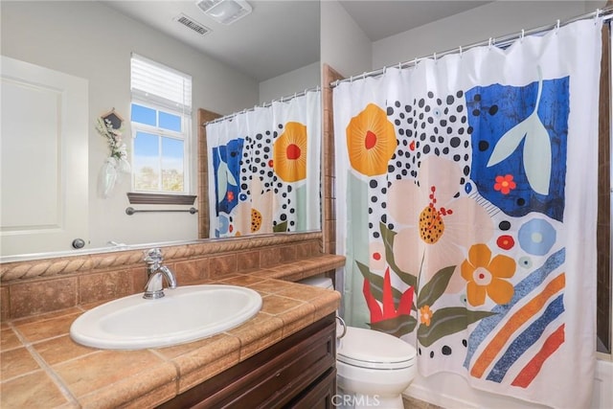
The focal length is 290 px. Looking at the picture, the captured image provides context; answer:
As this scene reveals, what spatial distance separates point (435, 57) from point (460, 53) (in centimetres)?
12

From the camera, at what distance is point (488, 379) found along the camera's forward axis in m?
1.44

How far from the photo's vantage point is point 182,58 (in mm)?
1161

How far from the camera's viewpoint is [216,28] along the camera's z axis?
126 cm

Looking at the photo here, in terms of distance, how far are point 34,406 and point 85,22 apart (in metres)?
1.01

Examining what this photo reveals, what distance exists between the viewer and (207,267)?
1.24 metres

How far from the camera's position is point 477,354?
4.78ft

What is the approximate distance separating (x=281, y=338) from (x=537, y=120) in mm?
1461

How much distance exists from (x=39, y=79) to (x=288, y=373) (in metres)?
1.09

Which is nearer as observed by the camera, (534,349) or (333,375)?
(333,375)

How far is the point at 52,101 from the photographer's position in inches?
32.4

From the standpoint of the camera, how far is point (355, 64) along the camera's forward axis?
2238mm

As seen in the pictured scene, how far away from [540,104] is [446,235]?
0.73 meters

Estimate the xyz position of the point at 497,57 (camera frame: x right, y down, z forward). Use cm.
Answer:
(94, -72, 142)

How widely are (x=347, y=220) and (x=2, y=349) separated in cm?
154

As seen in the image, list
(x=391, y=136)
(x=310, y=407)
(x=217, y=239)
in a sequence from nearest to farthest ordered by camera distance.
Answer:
(x=310, y=407) < (x=217, y=239) < (x=391, y=136)

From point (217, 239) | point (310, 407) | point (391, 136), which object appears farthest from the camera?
point (391, 136)

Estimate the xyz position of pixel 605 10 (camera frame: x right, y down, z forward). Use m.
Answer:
(1.25, -0.81, 1.21)

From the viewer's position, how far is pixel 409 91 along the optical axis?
1665 mm

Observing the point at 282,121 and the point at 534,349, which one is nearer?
the point at 534,349

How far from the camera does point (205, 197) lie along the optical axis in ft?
4.11

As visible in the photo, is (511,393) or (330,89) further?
(330,89)

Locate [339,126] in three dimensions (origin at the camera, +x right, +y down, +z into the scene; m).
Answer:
(0.21, -0.50, 1.86)
